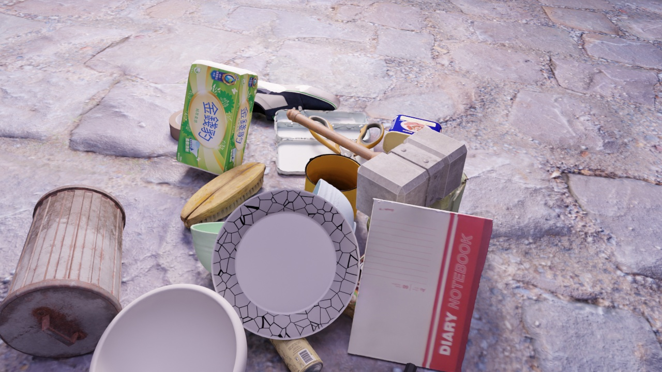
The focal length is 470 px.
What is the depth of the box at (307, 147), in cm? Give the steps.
Edge pixels: (275, 135), (379, 135)
True size across the line of sight ≈ 21.7 cm
Size in pixels = 379 - 275 = 104 px
Distance from the camera = focal length × true size / size in pixels = 470 × 21.7 / 104 = 98.1 cm
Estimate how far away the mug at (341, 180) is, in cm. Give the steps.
Edge pixels: (355, 160), (355, 219)
True size across the line of sight ≈ 10.2 cm
Size in pixels = 219 - 160 = 59 px
Distance from the camera = focal length × true size / size in pixels = 470 × 10.2 / 59 = 81.3 cm
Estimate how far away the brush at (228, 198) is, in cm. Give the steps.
Edge pixels: (183, 223), (265, 165)
True size across the line of sight ≈ 17.5 cm
Size in pixels = √((265 - 183)² + (223 - 165)²) = 100 px
Distance from the camera = focal length × true size / size in pixels = 470 × 17.5 / 100 = 82.2 cm
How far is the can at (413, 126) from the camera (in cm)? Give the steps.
Edge pixels: (382, 147), (440, 124)
True size across the line of sight ≈ 13.3 cm
Size in pixels = √((440 - 382)² + (147 - 124)²) = 62 px
Distance from the camera = focal length × true size / size in pixels = 470 × 13.3 / 62 = 100.8 cm
